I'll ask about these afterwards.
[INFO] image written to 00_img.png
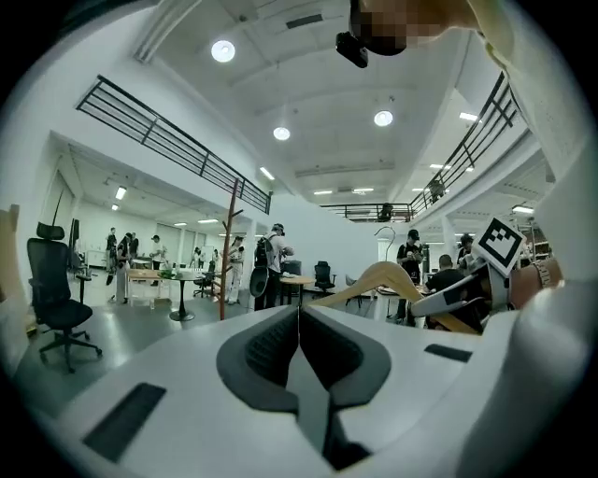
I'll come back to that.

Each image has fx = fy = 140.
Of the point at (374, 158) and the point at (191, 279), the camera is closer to the point at (191, 279).
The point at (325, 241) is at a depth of 4.82 m.
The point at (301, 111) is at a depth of 3.94 m.
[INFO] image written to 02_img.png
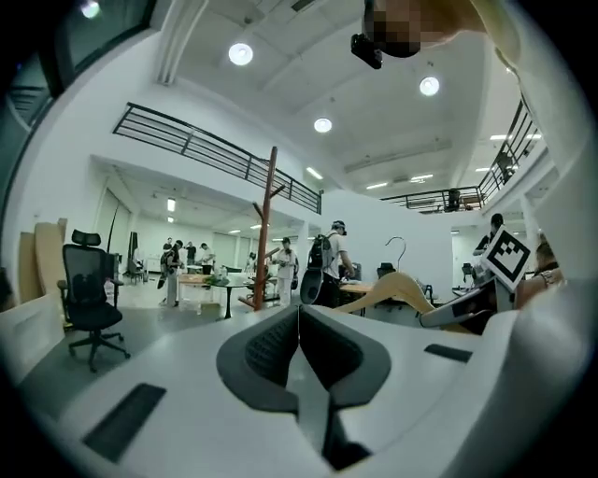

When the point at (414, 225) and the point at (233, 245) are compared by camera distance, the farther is the point at (233, 245).
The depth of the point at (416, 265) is 3.07 m.
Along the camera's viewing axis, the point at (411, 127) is 3.67 m out.
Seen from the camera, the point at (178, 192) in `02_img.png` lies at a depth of 2.85 m.
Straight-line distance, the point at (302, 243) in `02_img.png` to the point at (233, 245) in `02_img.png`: 4.77 m.
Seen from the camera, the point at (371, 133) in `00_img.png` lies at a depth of 4.38 m.
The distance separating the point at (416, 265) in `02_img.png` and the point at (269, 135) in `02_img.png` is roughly 5.95 m.
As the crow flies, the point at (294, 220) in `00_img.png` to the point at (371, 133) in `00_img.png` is 4.67 m.
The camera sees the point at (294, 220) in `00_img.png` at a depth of 5.41 m.
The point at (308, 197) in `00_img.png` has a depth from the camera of 9.88 m.
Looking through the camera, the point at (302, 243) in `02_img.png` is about 4.76 m away.
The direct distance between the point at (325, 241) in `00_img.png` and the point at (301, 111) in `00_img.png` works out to 4.73 m.
